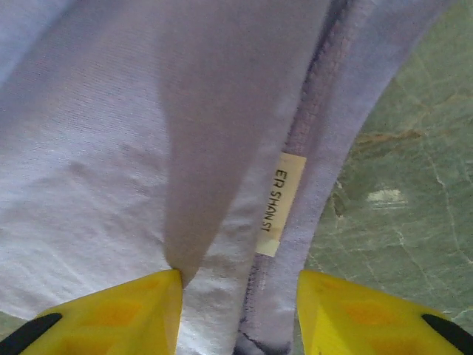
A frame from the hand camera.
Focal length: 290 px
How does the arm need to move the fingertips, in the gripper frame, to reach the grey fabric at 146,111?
32 millimetres to the left, 49 millimetres up, 29 millimetres forward

